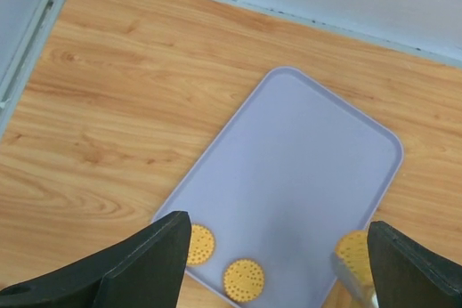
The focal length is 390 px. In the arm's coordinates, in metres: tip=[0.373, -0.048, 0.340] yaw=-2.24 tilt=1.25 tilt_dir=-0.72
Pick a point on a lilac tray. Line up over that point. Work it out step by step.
Lilac tray: at (284, 185)
Spot straight below the gripper: (232, 290)
Gap right in the image: about 0.057 m
Gap up in the image: about 0.132 m
Image right, in the arm's axes = (cos(yaw), sin(yaw)) = (cos(-2.24), sin(-2.24)) = (-0.620, -0.784)
Image up, in the arm's axes = (-sin(yaw), cos(yaw)) = (0.784, -0.620)
Move = gap right * image right + gap up * image up = 0.057 * (-0.620, -0.784) + 0.132 * (0.784, -0.620) = (0.068, -0.127) m
Target = tip + move = (0.373, -0.048) + (0.068, -0.127) = (0.441, -0.175) m
Length of the move = sqrt(0.068^2 + (-0.127)^2) = 0.144 m
Lined up before the move (within 0.02 m)? 0.144 >= 0.02, so no
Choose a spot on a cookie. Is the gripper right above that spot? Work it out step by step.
Cookie: at (245, 274)
Spot straight below the gripper: (232, 290)
Gap right in the image: about 0.014 m
Gap up in the image: about 0.018 m
Image right, in the arm's axes = (cos(yaw), sin(yaw)) = (cos(-2.24), sin(-2.24)) = (-0.620, -0.784)
Image up, in the arm's axes = (-sin(yaw), cos(yaw)) = (0.784, -0.620)
Move = gap right * image right + gap up * image up = 0.014 * (-0.620, -0.784) + 0.018 * (0.784, -0.620) = (0.005, -0.022) m
Target = tip + move = (0.373, -0.048) + (0.005, -0.022) = (0.378, -0.070) m
Length of the move = sqrt(0.005^2 + (-0.022)^2) = 0.023 m
Lined up (within 0.02 m)? 0.023 >= 0.02, so no
